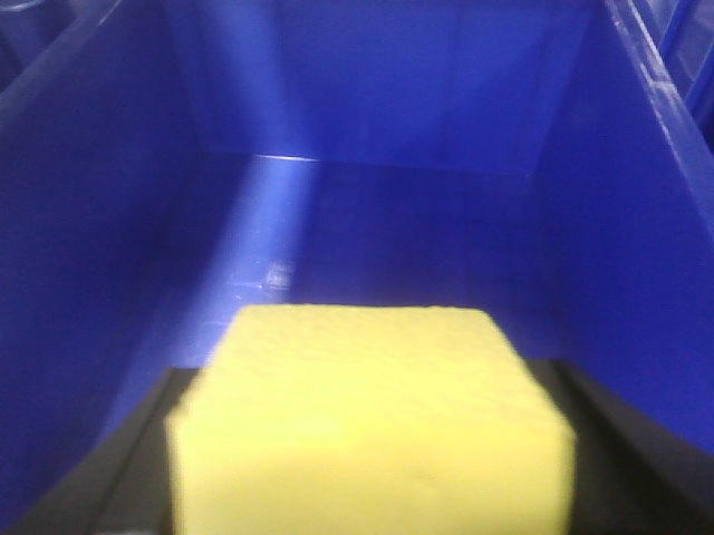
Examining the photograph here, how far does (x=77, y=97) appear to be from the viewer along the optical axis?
0.33 m

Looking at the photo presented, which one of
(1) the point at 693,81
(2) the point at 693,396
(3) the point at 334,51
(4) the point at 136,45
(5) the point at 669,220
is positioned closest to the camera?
(2) the point at 693,396

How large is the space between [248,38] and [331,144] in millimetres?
113

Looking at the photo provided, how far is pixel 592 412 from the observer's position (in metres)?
0.09

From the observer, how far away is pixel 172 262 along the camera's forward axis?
426 millimetres

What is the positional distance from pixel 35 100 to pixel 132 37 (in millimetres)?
115

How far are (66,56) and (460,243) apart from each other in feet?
0.99

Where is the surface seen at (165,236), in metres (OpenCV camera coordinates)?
(-0.152, -0.010, 0.444)

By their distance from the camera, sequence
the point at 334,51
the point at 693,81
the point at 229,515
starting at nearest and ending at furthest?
the point at 229,515
the point at 334,51
the point at 693,81

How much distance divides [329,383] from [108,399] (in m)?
0.32

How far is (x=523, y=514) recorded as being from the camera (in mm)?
69

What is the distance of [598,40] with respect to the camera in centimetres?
38.5

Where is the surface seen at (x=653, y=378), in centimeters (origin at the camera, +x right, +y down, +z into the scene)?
(14.3, 6.2, 26.8)

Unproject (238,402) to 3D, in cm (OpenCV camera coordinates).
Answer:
(-1.5, 2.0, 7.1)

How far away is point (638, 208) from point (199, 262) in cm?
30.3

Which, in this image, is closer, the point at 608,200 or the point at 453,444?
the point at 453,444

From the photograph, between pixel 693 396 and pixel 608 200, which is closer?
pixel 693 396

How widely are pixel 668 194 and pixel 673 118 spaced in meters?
0.05

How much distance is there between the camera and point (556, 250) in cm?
42.1

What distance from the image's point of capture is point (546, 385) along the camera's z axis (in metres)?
0.10

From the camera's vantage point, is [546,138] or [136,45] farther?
[546,138]

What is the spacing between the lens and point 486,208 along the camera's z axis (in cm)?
47.7

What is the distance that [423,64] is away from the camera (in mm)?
438
